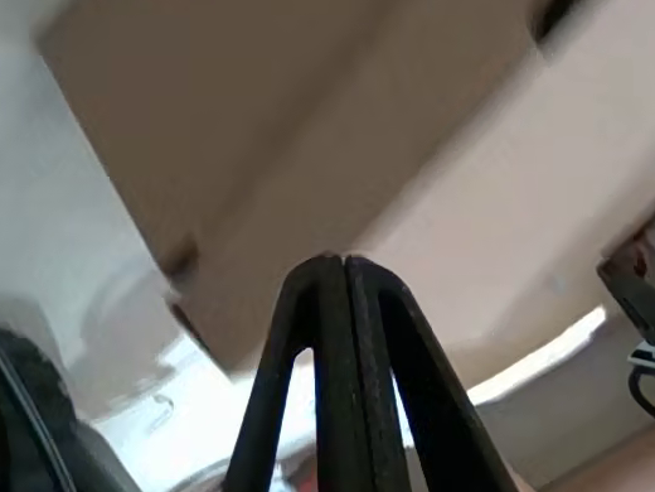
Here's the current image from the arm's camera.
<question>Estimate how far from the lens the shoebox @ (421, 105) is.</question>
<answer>24.3 centimeters</answer>
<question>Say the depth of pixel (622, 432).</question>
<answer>151.0 centimeters</answer>
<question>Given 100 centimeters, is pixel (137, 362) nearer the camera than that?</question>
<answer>Yep</answer>
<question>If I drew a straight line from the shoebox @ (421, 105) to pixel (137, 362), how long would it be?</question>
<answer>49.7 centimeters</answer>
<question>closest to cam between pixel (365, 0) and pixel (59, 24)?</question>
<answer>Pixel (365, 0)</answer>
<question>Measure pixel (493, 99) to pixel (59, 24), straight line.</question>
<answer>18.3 centimeters</answer>
